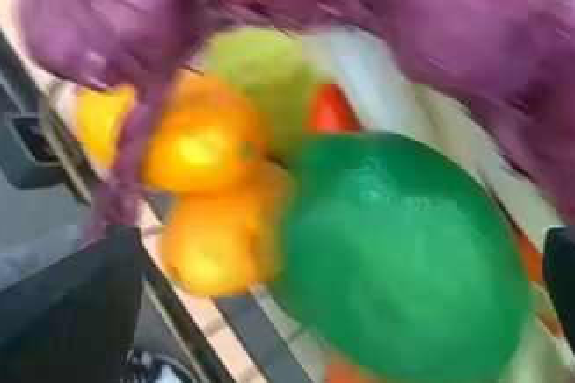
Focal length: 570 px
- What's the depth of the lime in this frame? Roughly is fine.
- About 16 cm
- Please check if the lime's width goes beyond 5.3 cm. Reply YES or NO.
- YES
